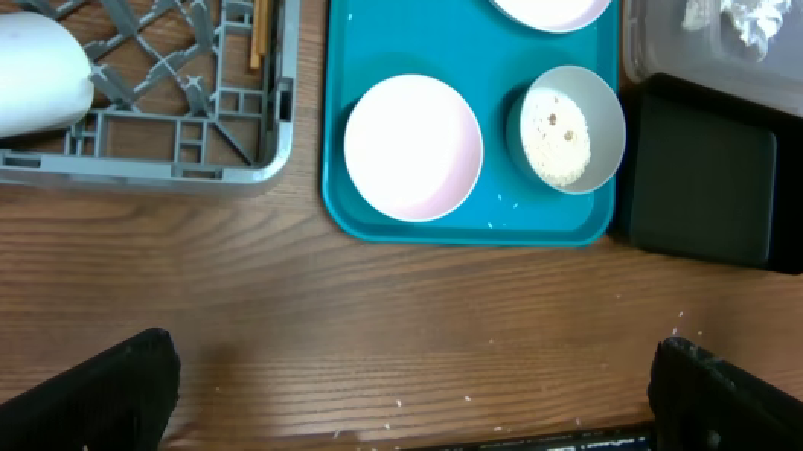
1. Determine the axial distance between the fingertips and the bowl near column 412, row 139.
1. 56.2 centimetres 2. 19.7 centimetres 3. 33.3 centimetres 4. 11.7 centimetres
3
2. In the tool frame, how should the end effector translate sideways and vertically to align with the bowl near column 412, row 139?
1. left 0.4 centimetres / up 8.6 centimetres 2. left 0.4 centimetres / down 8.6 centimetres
2
